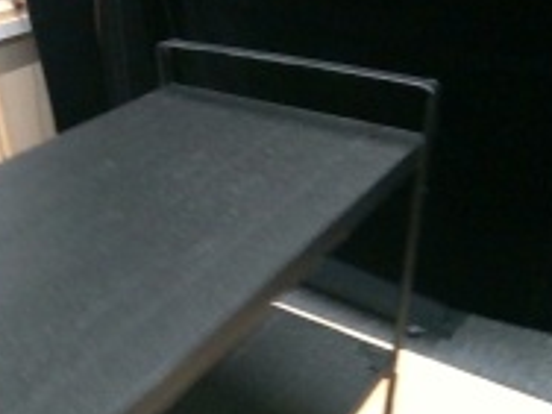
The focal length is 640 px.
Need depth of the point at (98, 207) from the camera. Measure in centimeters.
approx. 44.5cm
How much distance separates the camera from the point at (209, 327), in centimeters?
approx. 33.2cm
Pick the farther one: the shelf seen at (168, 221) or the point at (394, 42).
the point at (394, 42)
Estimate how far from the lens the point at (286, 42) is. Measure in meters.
approx. 1.431m
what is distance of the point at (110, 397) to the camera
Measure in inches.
approx. 11.1in
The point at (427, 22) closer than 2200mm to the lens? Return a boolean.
true
